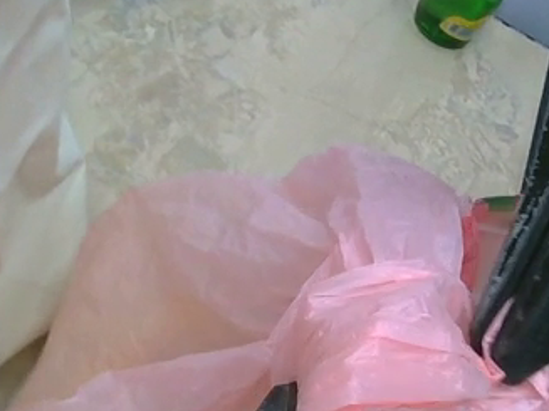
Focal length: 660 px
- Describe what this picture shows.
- A crumpled pink plastic bag fills the lower part of the view, with a pale mottled surface behind it, the bottom of a green object with a yellow label at the top, and black gripper parts at the right.
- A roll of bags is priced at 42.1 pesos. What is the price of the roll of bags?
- 42.1 pesos
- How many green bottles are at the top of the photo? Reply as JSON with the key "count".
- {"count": 1}
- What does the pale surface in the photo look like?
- Cream with a mottled, marble-like pattern
- I need to center on the spot seen at 378,354. Shift left or right?
- Right.
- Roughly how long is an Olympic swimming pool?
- 50 metres
